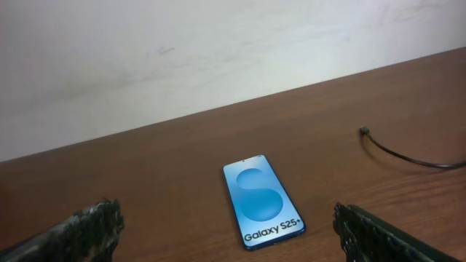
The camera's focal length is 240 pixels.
grip width for the phone at (269, 219): 0.07 m.
distance camera to the phone at (269, 219): 0.29 m.
